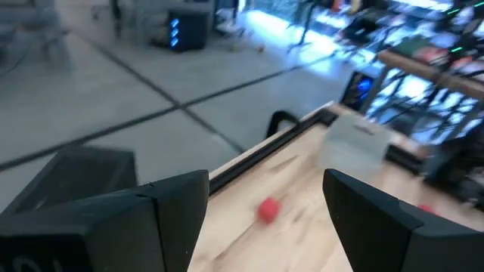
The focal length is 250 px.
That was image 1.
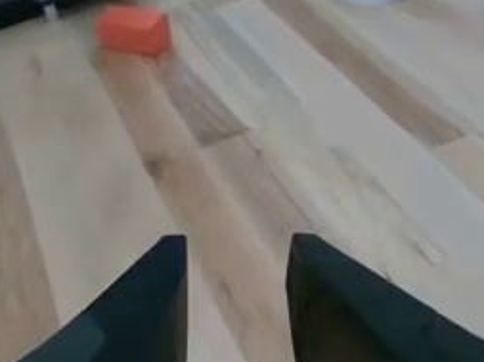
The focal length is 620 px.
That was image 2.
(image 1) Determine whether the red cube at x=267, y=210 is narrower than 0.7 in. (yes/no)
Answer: No.
